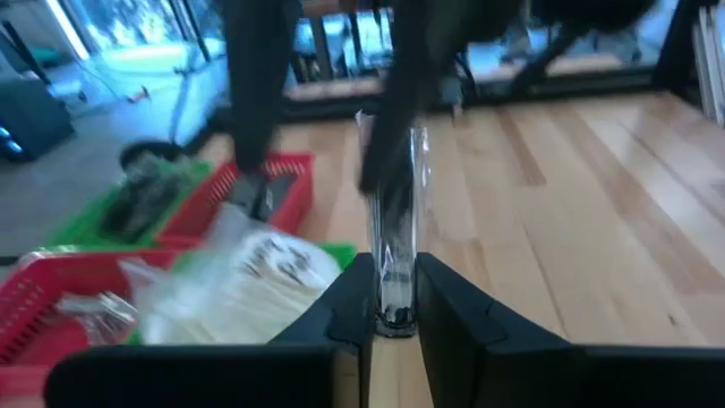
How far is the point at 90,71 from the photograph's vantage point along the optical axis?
4193mm

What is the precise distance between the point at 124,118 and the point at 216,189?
3673 millimetres

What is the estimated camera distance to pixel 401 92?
0.272 ft

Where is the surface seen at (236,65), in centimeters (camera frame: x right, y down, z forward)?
(-3.0, -3.3, 8.6)

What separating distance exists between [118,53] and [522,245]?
5392 millimetres

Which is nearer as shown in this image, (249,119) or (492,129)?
(249,119)

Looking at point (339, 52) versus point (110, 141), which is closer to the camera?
point (339, 52)

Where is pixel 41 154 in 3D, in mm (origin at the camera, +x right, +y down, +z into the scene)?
(-2628, -428, 2946)

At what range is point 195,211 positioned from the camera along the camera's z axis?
378 millimetres

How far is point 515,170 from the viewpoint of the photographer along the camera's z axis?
43.7cm

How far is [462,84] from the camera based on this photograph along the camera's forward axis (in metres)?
0.593

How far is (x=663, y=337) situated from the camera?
0.837 ft

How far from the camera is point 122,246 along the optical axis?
0.343m

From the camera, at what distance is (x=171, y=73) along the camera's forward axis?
3.984 meters

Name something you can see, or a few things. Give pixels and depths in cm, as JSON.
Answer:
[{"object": "thin silver sachet", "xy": [392, 227], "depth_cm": 10.3}]

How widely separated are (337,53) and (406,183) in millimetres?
2581

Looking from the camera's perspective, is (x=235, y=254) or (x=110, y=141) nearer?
(x=235, y=254)

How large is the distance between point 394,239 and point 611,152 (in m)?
0.450
